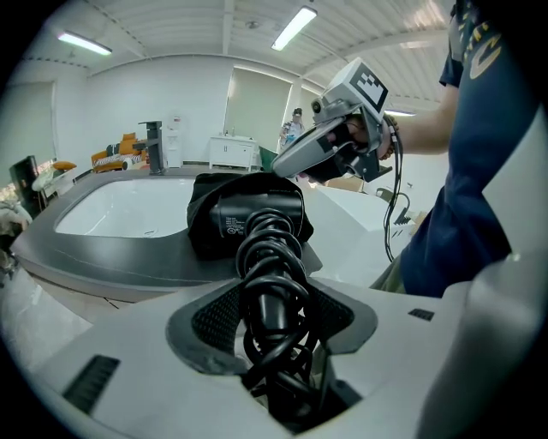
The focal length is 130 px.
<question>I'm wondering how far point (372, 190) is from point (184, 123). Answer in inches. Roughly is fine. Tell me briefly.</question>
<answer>Straight-line distance, point (184, 123) to point (372, 190): 233 in.</answer>
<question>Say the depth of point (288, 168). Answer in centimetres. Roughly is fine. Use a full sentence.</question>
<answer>In camera coordinates, point (288, 168) has a depth of 15 cm.</answer>
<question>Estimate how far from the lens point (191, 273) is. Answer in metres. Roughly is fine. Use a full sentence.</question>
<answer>Relative to the camera, point (191, 273) sits at a depth of 0.14 m.</answer>
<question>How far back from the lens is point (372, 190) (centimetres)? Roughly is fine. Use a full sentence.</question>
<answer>From the lens, point (372, 190) is about 379 cm away.</answer>
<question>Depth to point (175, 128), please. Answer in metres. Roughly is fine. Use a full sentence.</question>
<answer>From the viewpoint of this photo, point (175, 128) is 2.14 m away.</answer>
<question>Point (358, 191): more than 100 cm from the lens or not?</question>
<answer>Yes.</answer>
